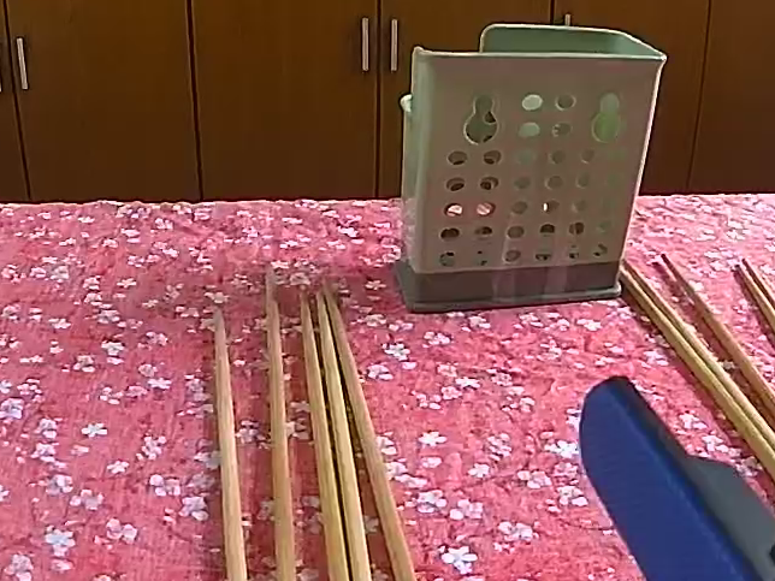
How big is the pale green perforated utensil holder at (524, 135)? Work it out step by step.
True size ~ 15.4 cm
Opposite edges: (527, 303), (535, 25)
Size in the image = sqrt((535 - 527)**2 + (303 - 25)**2) = 278 px
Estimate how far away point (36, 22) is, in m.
1.41
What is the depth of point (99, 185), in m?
1.55
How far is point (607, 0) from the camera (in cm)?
144.2
